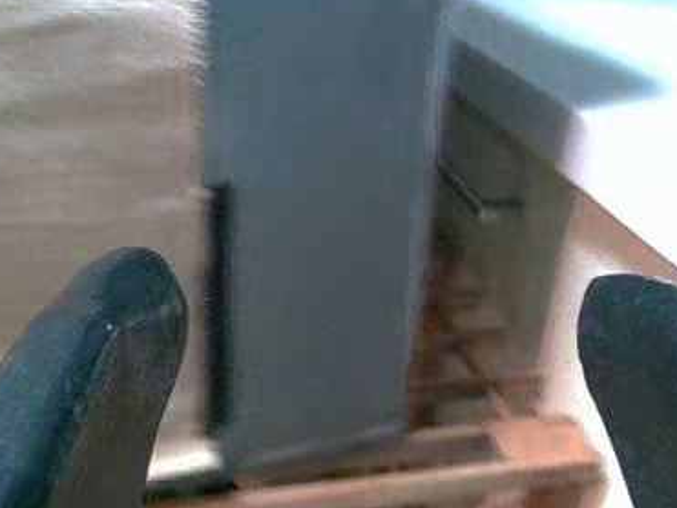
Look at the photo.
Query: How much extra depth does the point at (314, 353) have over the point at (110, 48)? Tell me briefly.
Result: The point at (314, 353) is farther by 3.4 in.
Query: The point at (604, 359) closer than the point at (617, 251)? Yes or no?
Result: yes
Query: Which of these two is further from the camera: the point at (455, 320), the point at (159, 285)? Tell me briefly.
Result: The point at (455, 320) is deeper.
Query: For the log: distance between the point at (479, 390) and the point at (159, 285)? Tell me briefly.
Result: Just about 14.8 in.
